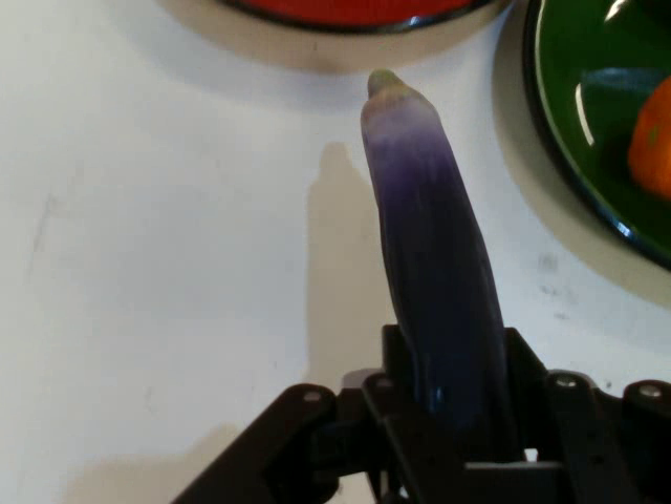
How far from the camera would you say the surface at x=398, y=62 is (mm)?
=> Looks like 329 mm.
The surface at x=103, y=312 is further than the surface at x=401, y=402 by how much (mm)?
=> Roughly 166 mm farther from the camera.
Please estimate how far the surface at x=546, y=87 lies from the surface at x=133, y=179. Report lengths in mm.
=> They're about 200 mm apart.
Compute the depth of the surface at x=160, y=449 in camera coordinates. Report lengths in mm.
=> Maybe 276 mm.
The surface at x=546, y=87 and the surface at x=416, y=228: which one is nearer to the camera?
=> The surface at x=416, y=228, it seems.
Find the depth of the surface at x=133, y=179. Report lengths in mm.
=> Close to 308 mm.
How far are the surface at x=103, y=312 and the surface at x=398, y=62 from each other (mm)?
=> Looks like 191 mm.
